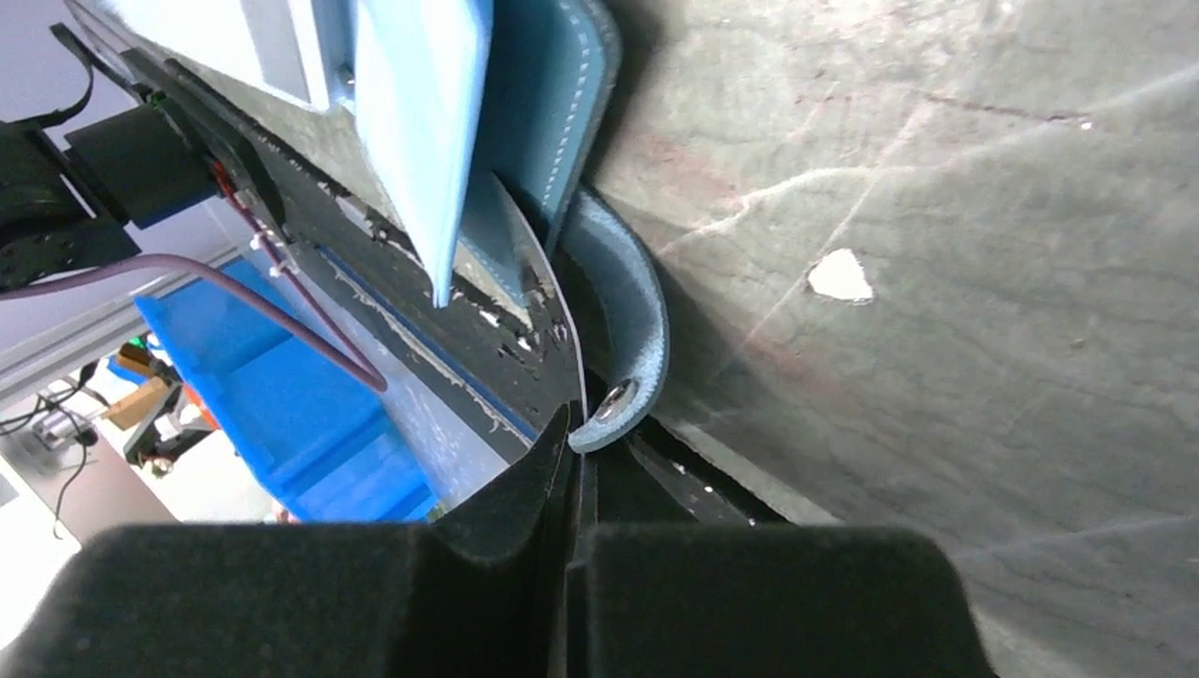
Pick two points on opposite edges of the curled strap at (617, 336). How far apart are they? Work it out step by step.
Physical size ≈ 4.3 cm
Endpoints: (613, 211), (621, 437)
Size in the image = √((621 − 613)² + (437 − 211)²) = 226 px
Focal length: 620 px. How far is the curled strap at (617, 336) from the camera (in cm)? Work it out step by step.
Depth = focal length × physical size ÷ size in the image = 620 × 4.3 ÷ 226 = 11.8 cm
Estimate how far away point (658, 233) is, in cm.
11.3
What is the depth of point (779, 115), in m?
0.08
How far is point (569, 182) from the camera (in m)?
0.11
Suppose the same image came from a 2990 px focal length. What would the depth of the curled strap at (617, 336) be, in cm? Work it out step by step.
Depth = focal length × physical size ÷ size in the image = 2990 × 4.3 ÷ 226 = 56.9 cm
